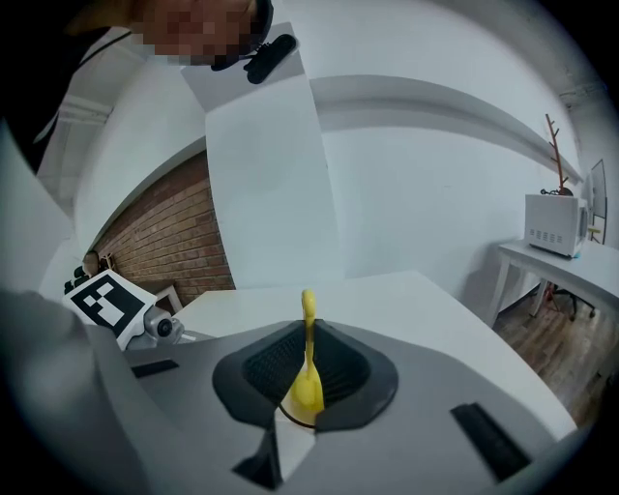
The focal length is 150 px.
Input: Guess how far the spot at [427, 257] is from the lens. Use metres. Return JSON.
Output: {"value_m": 0.584}
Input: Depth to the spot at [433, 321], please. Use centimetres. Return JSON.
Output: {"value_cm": 20.7}
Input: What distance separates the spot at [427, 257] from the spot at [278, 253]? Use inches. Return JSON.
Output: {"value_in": 26.2}
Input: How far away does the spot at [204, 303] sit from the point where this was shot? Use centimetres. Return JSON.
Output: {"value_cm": 42.8}
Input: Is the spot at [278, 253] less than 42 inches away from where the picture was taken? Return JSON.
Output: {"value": true}
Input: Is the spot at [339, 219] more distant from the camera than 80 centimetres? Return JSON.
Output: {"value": false}
